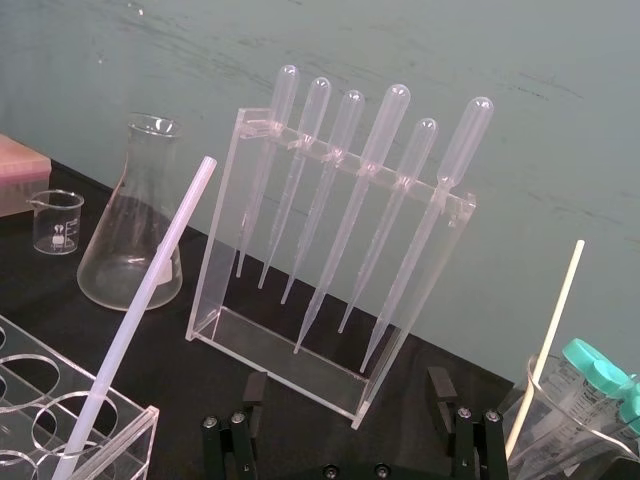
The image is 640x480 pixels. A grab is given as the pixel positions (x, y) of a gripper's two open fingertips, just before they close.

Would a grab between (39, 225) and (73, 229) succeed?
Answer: No

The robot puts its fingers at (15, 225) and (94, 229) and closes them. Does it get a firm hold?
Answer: Yes

